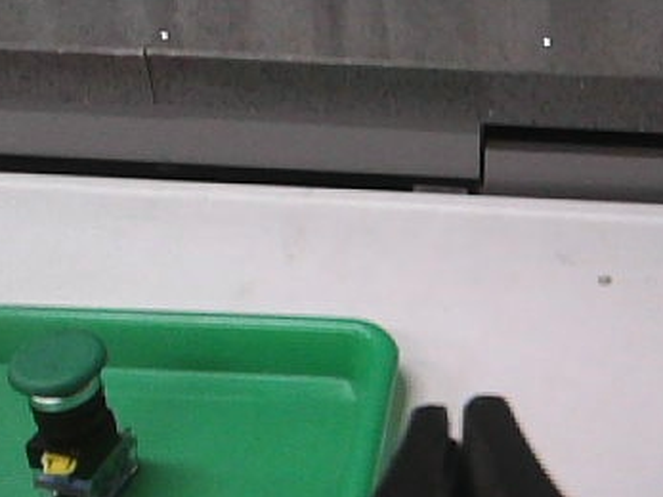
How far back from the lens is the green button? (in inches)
15.3 in.
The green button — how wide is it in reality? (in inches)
1.5 in.
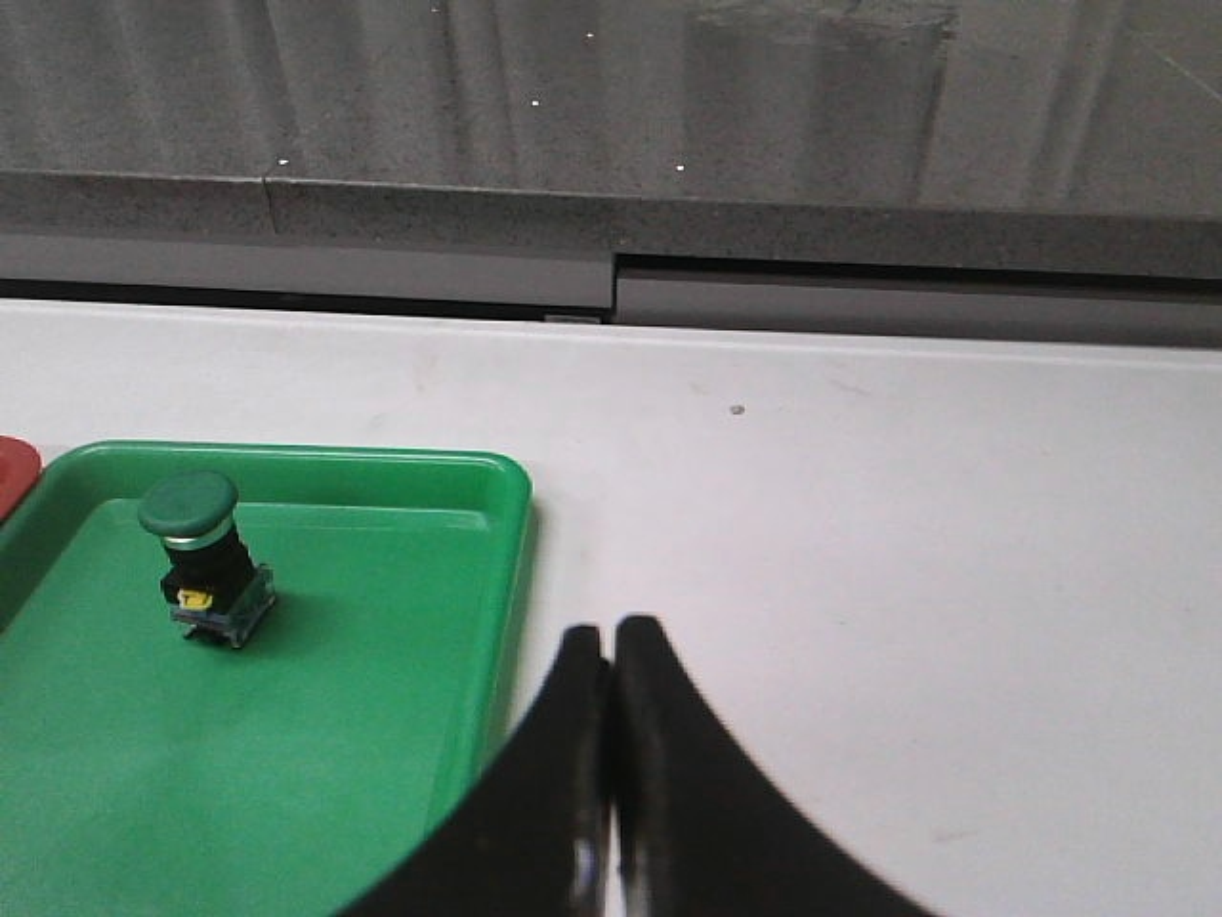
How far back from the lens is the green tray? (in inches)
14.8 in.
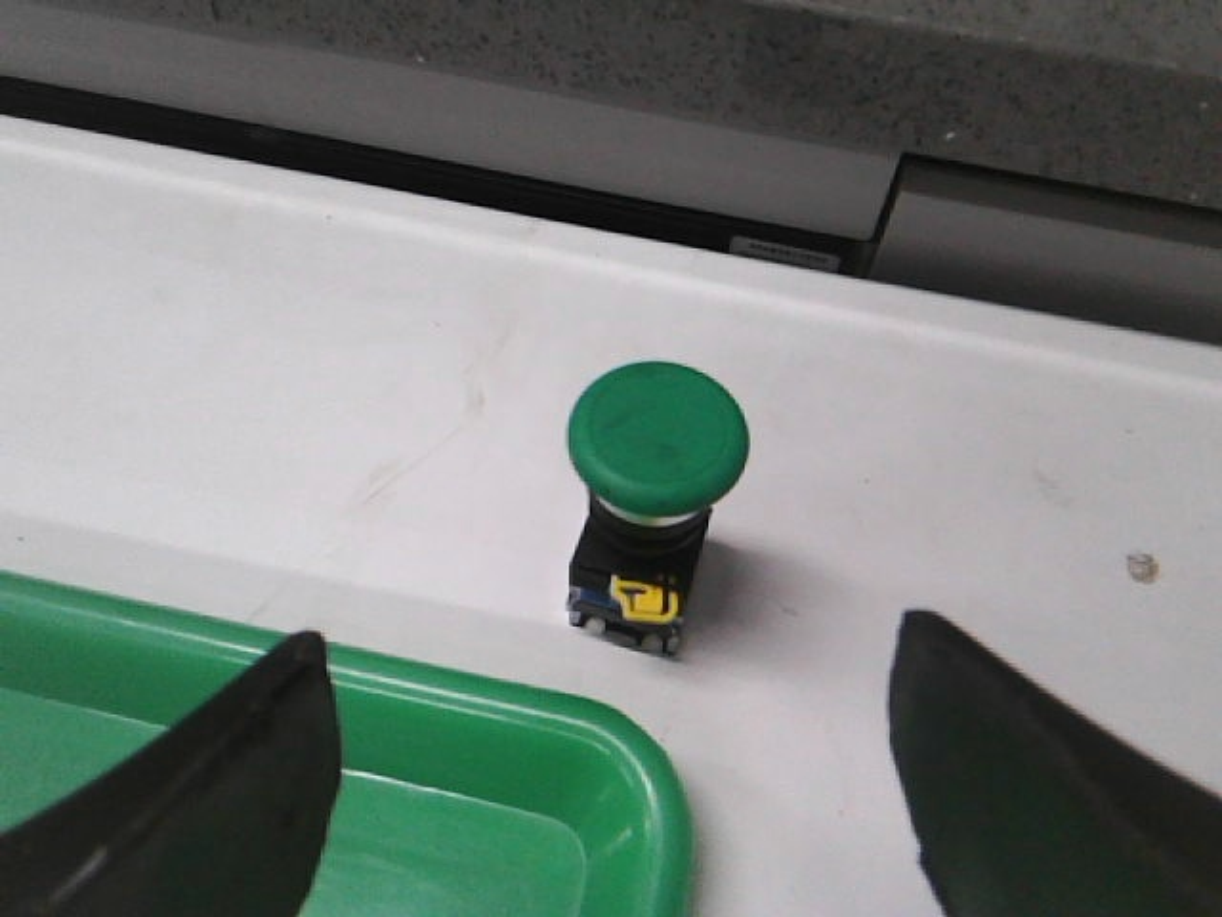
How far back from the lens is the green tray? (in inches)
8.6 in.
